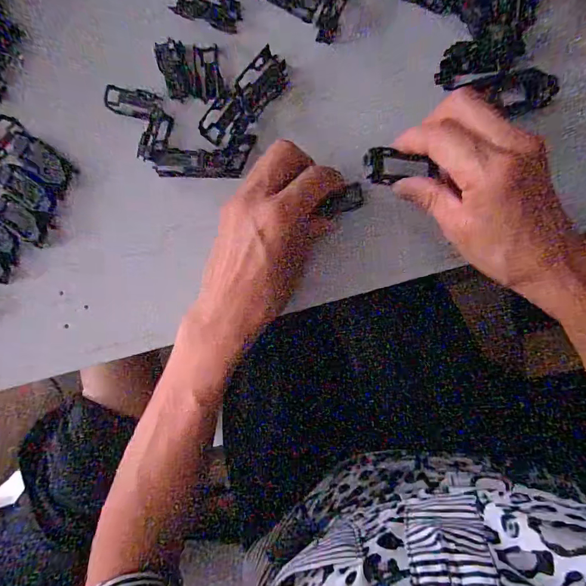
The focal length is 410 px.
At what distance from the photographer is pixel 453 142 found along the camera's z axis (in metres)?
0.228

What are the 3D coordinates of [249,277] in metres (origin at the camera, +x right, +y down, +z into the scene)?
(-0.026, -0.009, 0.244)

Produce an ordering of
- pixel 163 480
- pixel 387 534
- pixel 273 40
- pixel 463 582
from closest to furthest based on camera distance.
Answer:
pixel 463 582
pixel 387 534
pixel 163 480
pixel 273 40

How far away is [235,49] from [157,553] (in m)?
0.349

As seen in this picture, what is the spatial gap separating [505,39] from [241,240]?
23.0 cm

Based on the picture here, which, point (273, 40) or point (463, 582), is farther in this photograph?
point (273, 40)

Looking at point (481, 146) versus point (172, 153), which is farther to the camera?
point (172, 153)

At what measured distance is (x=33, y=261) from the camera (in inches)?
14.74

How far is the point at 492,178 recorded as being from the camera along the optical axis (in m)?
0.213

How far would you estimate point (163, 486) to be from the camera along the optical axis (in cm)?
26.3

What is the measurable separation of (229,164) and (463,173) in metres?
0.163

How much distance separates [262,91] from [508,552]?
0.328 m

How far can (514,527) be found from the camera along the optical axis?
0.218 m

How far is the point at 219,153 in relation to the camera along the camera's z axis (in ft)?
0.996

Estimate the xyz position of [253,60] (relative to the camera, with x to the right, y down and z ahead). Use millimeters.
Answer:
(-29, -172, 300)

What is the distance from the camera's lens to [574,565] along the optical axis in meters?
0.191

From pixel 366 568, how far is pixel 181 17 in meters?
0.383

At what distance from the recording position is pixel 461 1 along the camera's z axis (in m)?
0.281

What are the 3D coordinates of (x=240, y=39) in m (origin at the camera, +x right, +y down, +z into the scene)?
(-0.039, -0.189, 0.303)

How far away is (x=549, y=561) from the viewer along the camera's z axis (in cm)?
19.8

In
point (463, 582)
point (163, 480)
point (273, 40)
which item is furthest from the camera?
point (273, 40)

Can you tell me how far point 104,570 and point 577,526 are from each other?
285 mm

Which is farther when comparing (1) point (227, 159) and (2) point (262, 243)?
(1) point (227, 159)
